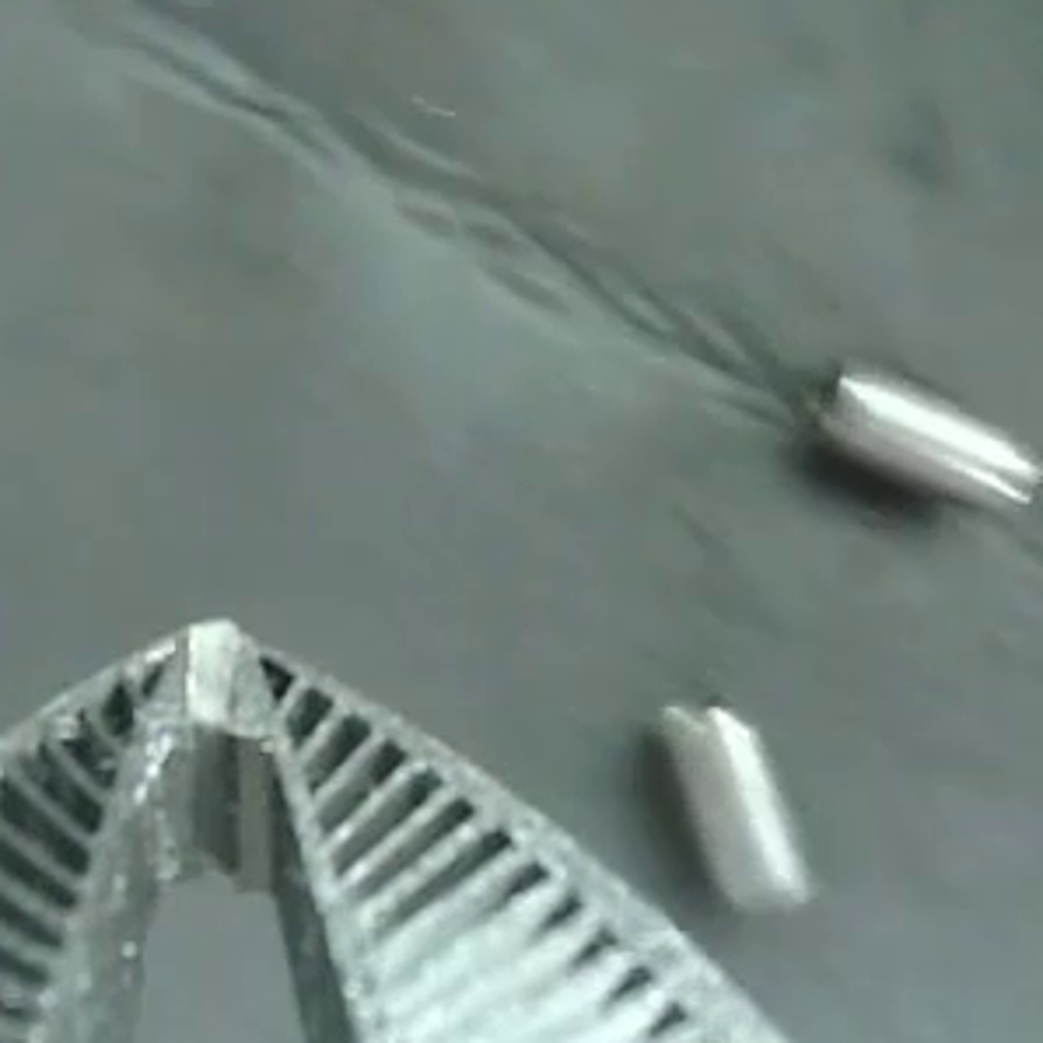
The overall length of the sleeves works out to 4 centimetres.
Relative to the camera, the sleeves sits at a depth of 27 centimetres.
